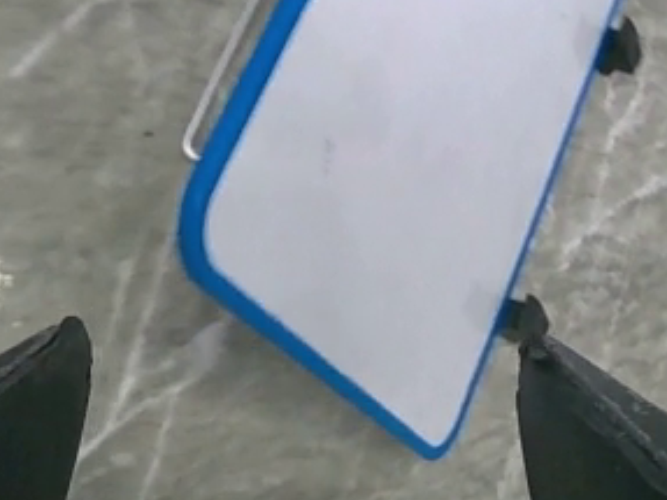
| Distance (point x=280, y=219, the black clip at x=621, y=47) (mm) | 257 |
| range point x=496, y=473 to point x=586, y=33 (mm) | 204 |
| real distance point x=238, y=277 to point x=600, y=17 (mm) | 273 |
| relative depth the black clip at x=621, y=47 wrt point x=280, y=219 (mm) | 188 |
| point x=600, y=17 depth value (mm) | 427 |
